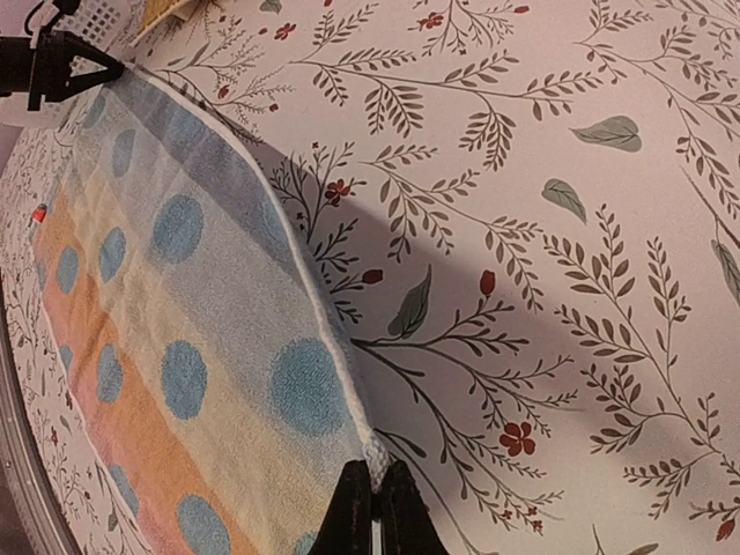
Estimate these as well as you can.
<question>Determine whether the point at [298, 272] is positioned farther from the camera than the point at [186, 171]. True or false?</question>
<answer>False.</answer>
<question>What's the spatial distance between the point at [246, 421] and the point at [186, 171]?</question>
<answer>6.5 inches.</answer>
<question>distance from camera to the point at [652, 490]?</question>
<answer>4.3 inches.</answer>
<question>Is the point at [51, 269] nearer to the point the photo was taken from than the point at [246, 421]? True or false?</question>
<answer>False.</answer>
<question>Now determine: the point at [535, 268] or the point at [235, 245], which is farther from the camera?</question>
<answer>The point at [235, 245].</answer>
